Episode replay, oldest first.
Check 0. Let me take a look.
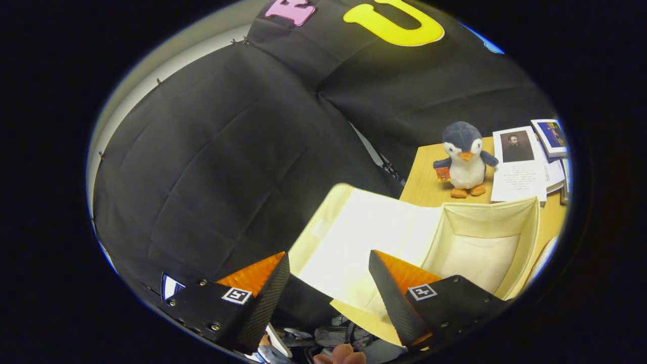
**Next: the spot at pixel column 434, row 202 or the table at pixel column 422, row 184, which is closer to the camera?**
The spot at pixel column 434, row 202.

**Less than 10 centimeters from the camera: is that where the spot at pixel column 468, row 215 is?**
No.

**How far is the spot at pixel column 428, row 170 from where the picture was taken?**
About 58.7 centimeters.

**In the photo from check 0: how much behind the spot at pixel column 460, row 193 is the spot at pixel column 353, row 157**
About 57.4 centimeters.

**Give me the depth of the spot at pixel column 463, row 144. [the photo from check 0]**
About 26.9 centimeters.

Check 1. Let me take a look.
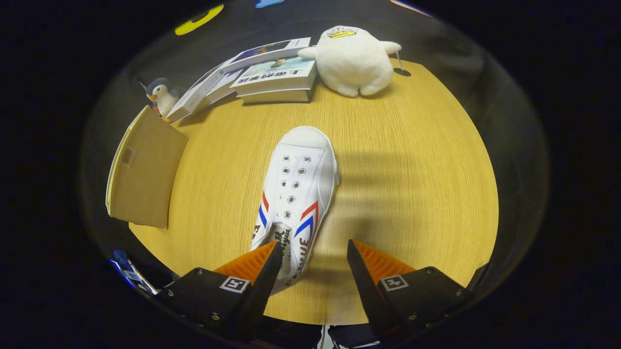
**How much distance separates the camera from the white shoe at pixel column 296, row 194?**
About 16.9 centimeters.

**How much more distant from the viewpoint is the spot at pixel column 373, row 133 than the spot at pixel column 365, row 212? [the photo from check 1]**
About 3.9 centimeters.

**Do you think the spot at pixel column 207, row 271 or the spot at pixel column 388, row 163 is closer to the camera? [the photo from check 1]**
The spot at pixel column 207, row 271.

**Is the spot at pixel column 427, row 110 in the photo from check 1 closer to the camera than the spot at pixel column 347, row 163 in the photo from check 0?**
Yes.

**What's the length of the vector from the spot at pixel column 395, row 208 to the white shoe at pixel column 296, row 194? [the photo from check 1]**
About 13.7 centimeters.

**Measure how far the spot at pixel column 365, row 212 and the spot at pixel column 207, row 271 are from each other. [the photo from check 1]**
About 19.1 centimeters.

